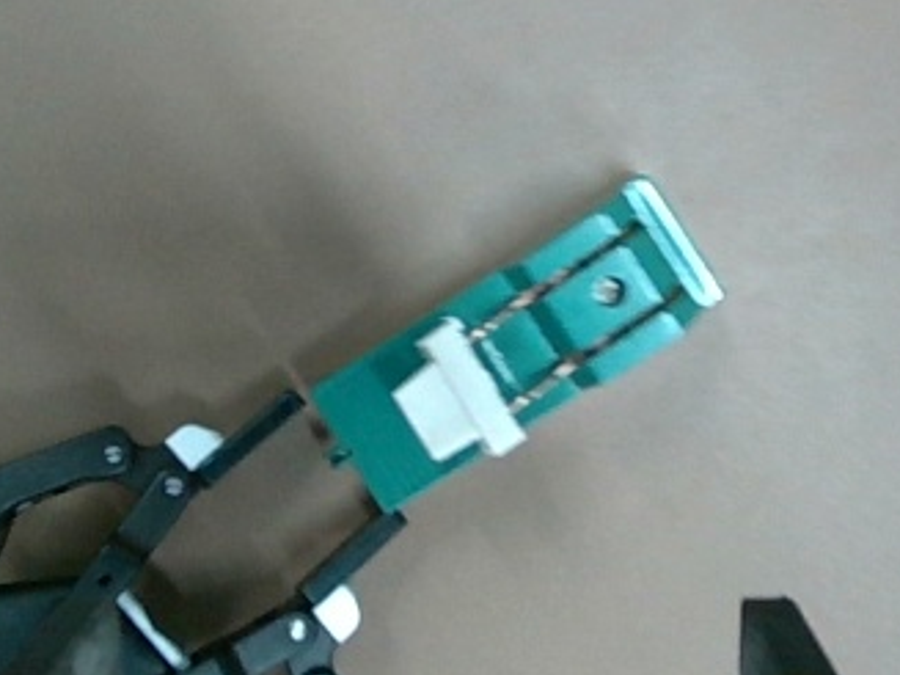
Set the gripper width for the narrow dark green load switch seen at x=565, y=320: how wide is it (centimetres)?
4.1 centimetres.
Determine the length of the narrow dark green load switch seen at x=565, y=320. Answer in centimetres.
12.0 centimetres.
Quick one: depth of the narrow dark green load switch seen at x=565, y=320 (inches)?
11.4 inches.
